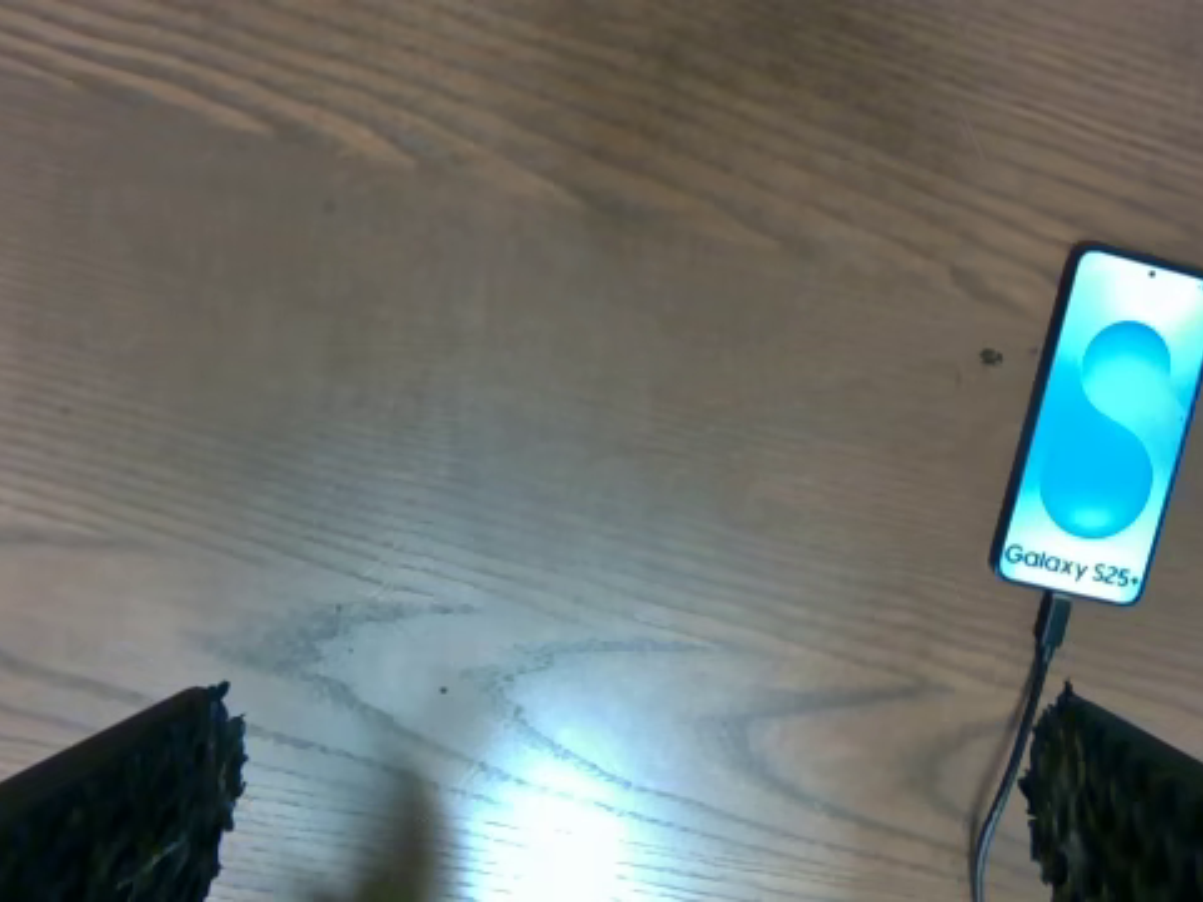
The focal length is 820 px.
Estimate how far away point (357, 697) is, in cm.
36.5
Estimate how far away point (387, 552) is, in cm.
36.0
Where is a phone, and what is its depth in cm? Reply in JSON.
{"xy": [1131, 326], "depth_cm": 37.3}
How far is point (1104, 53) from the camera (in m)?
0.369
